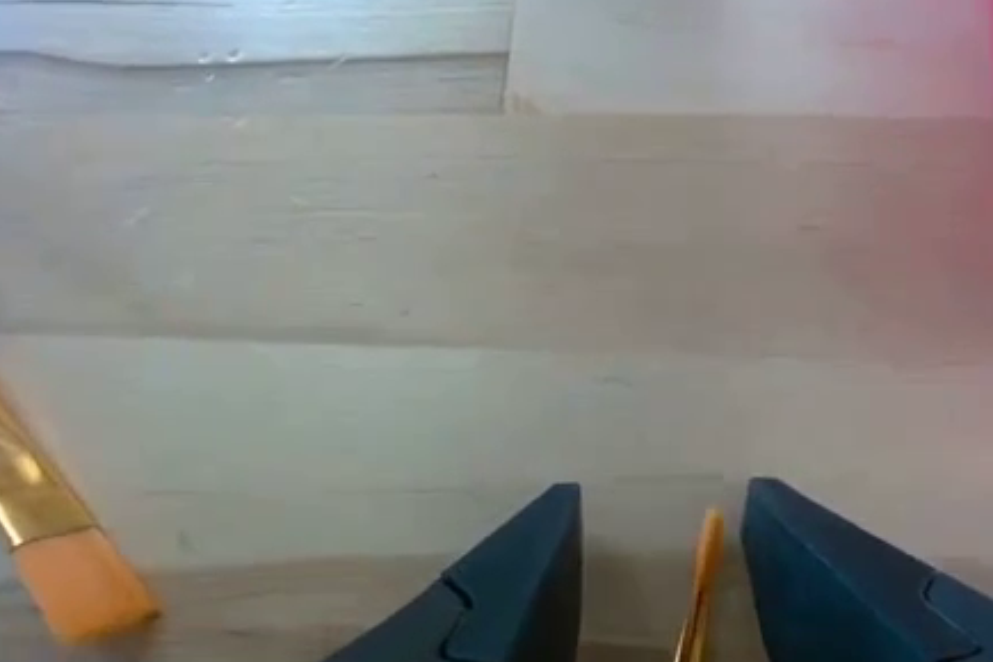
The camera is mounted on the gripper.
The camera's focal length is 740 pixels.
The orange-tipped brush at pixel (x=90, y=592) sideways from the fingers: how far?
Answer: 8.7 centimetres to the left or so.
